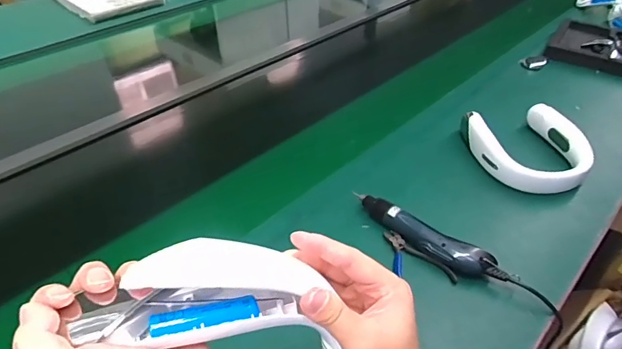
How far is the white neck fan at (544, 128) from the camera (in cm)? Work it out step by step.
Edges: (468, 148), (592, 148)
True span across the view ~ 22.4 cm
Apparent span = 592 - 468 = 124 px
Focal length ~ 430 px
Distance from the camera = focal length * true span / apparent span = 430 * 22.4 / 124 = 77.7 cm
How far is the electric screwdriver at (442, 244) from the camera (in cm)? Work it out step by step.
Edges: (356, 196), (512, 276)
True span across the view ~ 25.2 cm
Apparent span = sqrt((512 - 356)**2 + (276 - 196)**2) = 175 px
Distance from the camera = focal length * true span / apparent span = 430 * 25.2 / 175 = 61.9 cm
